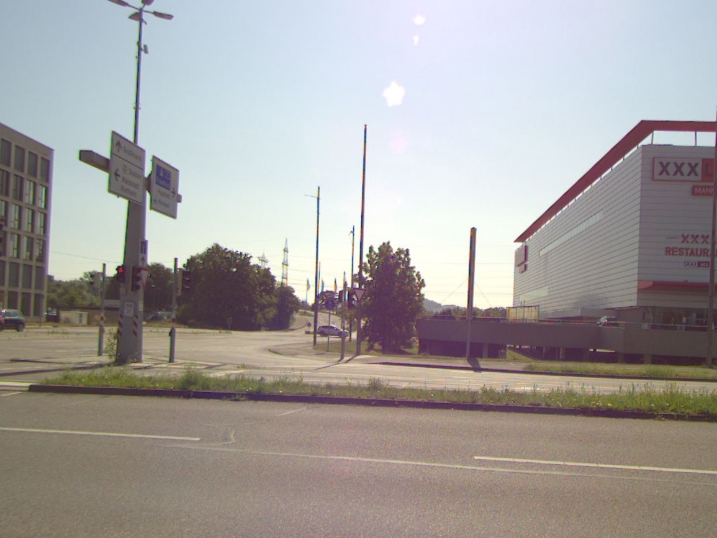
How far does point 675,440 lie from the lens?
24.5 ft

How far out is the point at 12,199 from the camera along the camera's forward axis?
7887 cm

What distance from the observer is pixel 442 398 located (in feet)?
33.0

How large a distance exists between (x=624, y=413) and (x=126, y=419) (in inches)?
293

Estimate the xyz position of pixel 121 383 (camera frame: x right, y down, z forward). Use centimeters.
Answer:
(-421, 197, 1100)

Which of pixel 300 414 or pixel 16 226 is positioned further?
pixel 16 226

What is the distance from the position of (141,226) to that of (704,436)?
58.5 ft

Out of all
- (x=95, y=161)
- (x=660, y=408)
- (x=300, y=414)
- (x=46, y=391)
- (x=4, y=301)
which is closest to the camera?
(x=300, y=414)

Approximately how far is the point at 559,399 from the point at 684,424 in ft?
6.29

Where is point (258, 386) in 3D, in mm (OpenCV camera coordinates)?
(-1748, 1986, 10716)

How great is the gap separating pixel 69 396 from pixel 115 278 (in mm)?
10799

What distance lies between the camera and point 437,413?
361 inches

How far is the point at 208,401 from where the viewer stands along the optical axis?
9.83 m

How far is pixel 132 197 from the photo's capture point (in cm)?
2009

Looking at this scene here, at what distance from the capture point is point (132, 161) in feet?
65.2

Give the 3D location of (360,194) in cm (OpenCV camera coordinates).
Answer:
(17, -365, 3192)

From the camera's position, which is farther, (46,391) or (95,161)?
(95,161)

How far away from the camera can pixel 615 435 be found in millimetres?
7850

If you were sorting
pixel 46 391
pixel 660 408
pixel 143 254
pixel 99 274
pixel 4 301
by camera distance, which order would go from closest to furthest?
pixel 660 408 < pixel 46 391 < pixel 143 254 < pixel 99 274 < pixel 4 301

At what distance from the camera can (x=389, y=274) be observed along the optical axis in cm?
4424

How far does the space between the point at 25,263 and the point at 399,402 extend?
8435cm

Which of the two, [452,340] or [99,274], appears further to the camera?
[452,340]

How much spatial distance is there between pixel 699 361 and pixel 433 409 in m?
22.4
